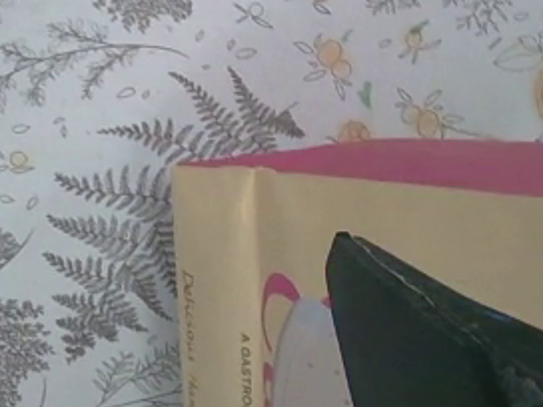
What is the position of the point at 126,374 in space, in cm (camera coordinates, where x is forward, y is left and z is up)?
(37.7, 7.0, -8.2)

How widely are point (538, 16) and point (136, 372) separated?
264 mm

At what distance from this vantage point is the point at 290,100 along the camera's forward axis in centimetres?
38.1

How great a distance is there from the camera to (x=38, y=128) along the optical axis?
34.9 centimetres

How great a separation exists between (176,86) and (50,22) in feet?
0.215

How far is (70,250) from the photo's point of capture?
1.184ft

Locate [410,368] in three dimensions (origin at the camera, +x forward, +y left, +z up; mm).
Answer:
(115, -19, -23)

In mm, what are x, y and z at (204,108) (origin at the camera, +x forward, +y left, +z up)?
(370, 32, 45)

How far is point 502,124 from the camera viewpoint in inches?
16.28

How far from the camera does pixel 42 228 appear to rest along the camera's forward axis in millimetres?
356

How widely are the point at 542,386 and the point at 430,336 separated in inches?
0.93

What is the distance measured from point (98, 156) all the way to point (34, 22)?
68 millimetres

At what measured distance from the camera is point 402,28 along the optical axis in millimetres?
392

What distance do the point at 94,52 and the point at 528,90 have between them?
21.7 cm

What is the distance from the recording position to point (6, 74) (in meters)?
0.341

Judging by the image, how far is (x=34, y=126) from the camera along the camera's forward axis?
1.143ft

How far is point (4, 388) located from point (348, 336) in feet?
0.868

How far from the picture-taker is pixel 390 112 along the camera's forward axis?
15.61 inches
